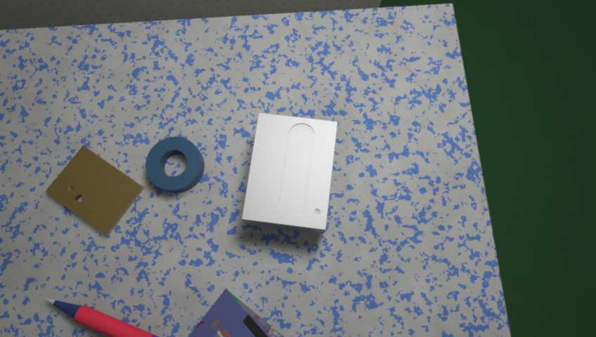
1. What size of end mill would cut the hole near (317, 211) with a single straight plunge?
7 mm
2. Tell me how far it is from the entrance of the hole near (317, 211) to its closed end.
4 mm
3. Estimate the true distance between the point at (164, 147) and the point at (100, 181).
87 mm
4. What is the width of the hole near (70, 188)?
7 mm
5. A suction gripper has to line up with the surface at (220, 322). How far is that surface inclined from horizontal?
43°
